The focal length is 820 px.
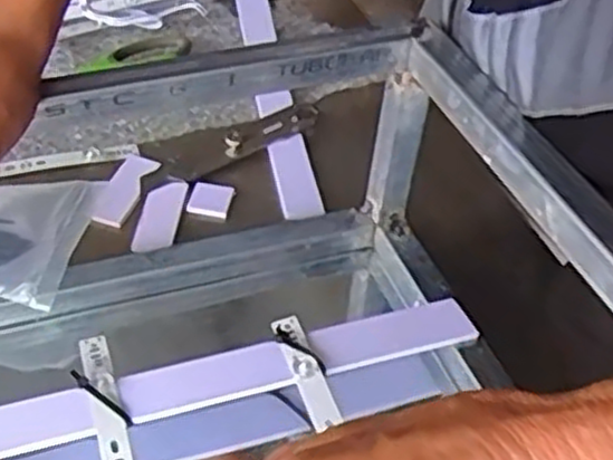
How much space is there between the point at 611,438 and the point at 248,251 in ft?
1.127

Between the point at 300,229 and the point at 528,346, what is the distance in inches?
6.05

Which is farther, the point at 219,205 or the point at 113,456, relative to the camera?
the point at 219,205

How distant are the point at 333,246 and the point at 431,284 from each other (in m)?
0.071

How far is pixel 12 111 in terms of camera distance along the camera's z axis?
0.347 meters

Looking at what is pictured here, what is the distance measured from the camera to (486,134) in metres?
0.390

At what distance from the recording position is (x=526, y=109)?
0.384 m

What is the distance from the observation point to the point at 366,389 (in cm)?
47.2

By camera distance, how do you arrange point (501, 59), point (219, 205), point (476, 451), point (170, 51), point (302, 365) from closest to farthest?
point (476, 451) < point (501, 59) < point (302, 365) < point (219, 205) < point (170, 51)

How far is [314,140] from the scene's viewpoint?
0.625m

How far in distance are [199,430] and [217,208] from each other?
175 millimetres

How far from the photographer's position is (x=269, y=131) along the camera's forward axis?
61.7cm

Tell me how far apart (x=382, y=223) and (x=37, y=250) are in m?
0.217

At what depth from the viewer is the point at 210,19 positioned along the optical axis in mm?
718

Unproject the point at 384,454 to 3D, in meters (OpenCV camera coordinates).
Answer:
(0.017, 0.051, 0.190)

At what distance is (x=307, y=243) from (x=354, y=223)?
0.034 m

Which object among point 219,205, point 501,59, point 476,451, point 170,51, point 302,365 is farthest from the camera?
point 170,51

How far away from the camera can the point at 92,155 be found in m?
0.592

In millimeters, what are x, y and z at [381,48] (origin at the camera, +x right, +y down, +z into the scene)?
(39, -96, 437)

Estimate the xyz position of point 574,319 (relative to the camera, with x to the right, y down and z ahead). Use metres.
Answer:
(0.154, 0.052, 0.497)

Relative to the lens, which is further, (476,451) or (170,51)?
(170,51)

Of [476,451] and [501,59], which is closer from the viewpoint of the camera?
[476,451]

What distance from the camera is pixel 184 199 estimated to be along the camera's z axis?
0.564 metres
